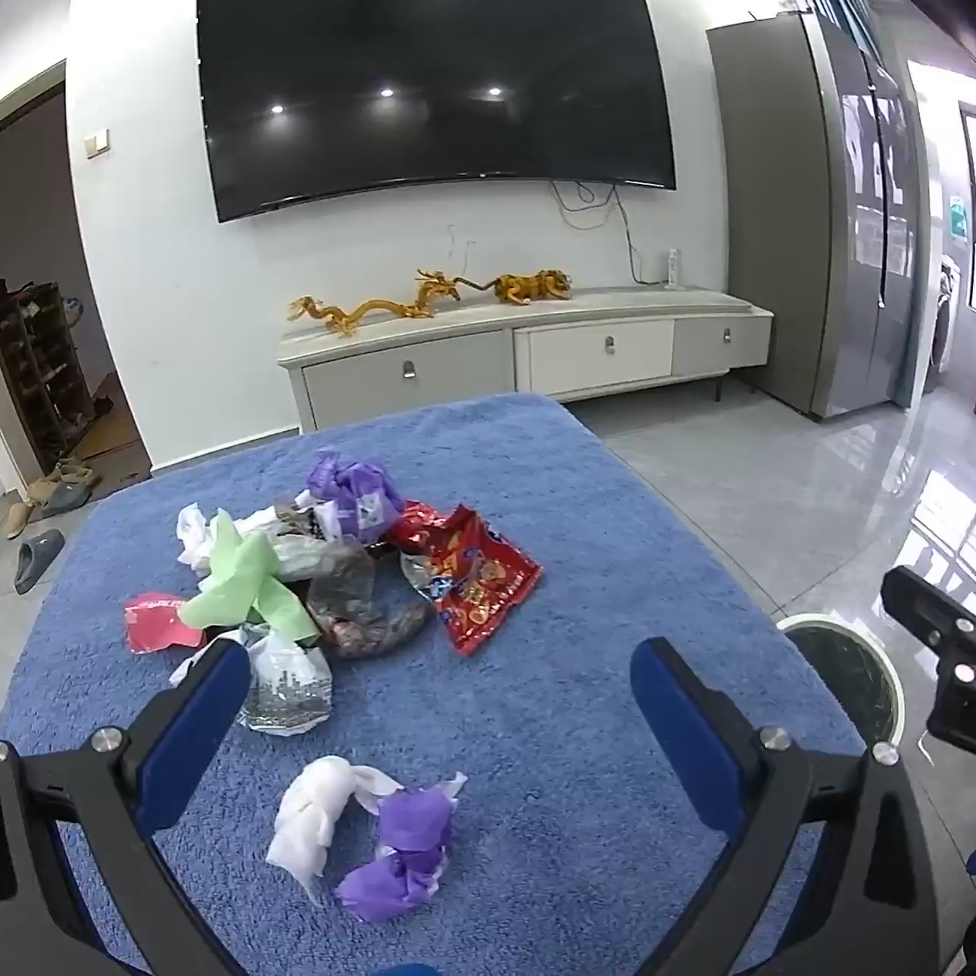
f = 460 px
Could a parallel gripper set to 17 centimetres close around the red snack wrapper at 483,577?

yes

In terms of depth, which comes first from the camera: the red snack wrapper at 483,577 or the blue towel at 582,848? Reply in plain English.

Comparing how far the red snack wrapper at 483,577 and the blue towel at 582,848 are from the camera, the nearer is the blue towel.

